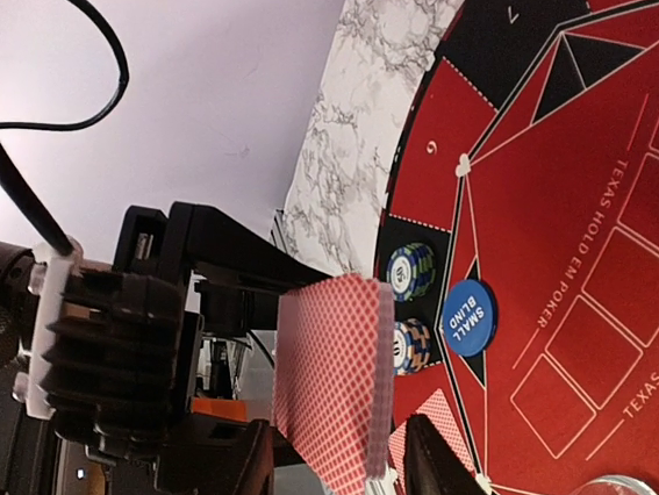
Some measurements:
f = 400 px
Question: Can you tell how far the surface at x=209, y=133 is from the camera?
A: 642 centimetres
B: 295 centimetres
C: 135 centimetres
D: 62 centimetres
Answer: D

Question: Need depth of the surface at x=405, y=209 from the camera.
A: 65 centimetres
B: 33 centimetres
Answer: B

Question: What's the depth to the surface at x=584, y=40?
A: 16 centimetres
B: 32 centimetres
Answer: A

